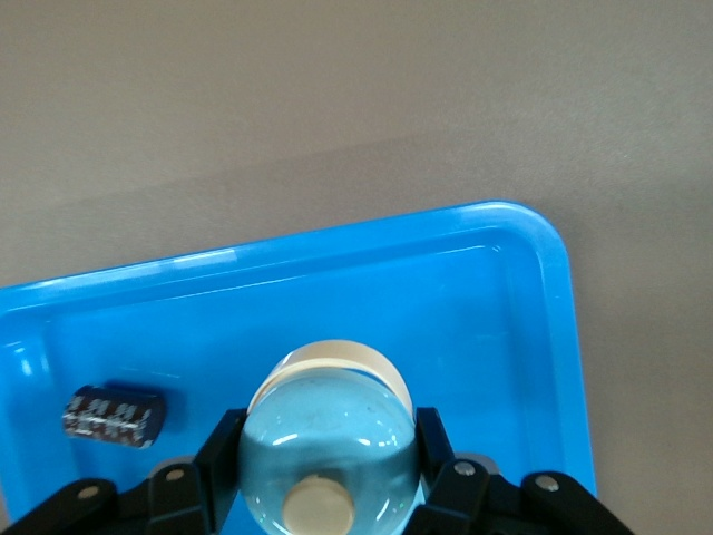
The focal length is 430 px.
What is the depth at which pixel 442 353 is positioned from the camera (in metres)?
0.249

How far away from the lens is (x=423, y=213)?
0.210 m

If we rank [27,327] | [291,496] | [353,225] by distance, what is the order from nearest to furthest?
[291,496] < [353,225] < [27,327]

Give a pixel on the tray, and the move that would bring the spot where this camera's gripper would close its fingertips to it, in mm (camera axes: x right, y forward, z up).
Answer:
(534, 333), offset (103, 63, 26)

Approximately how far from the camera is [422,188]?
241 millimetres

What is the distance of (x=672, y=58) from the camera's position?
0.731 feet

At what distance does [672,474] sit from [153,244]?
1.101 feet

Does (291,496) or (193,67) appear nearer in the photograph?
(291,496)

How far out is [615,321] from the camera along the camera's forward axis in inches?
9.52

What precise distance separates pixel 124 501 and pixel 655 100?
28.7cm

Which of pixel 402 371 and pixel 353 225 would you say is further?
pixel 402 371

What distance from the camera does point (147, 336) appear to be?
0.862ft

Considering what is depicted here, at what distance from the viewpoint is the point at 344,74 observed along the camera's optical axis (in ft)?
0.775

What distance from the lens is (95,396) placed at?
250mm

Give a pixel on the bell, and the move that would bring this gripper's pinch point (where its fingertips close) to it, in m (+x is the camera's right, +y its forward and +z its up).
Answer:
(326, 430), offset (0.002, -0.043, 0.015)

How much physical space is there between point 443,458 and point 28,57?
30.7cm

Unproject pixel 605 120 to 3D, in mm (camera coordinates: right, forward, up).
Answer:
(132, 229, 79)

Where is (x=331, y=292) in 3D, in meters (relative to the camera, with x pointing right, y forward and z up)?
(-0.016, 0.250, -0.013)
